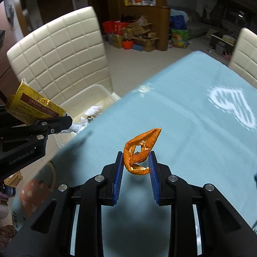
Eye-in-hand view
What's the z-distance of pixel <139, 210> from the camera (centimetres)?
14.5
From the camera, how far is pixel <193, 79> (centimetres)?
26.7
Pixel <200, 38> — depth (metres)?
2.335
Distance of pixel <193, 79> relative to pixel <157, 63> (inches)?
63.6
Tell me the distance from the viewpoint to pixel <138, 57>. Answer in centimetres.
174.0
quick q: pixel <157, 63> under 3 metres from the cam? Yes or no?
yes
